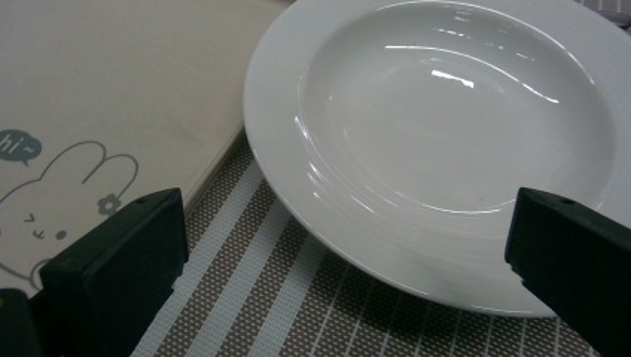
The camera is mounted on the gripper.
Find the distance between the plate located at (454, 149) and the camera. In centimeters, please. It's 17 centimeters away.
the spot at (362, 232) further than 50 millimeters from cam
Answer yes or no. Yes.
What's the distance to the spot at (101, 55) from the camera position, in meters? 0.21 meters or so.
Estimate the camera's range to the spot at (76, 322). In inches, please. Estimated at 2 inches.
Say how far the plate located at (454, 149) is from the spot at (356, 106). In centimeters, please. Close to 6 centimeters.
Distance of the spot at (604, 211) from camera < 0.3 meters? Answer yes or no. Yes.
